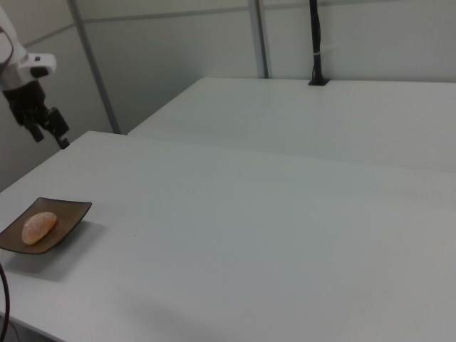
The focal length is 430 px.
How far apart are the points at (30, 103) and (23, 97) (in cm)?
1.9
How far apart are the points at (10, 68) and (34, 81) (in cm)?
6.5
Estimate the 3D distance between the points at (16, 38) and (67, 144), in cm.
24.3
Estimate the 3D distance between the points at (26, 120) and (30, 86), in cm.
9.7
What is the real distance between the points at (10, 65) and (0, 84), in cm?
4.9
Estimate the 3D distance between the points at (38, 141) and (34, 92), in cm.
16.3
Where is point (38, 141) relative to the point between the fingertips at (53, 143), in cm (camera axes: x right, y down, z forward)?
-4.1, -0.6, 1.7
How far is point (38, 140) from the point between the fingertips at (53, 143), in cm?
4.5
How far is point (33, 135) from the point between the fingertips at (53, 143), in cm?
5.0
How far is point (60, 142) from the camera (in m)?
0.970
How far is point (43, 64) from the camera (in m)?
0.868
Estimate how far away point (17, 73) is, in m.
0.859
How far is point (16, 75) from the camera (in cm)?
85.9
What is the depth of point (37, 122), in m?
0.943
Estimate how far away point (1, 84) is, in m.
0.863
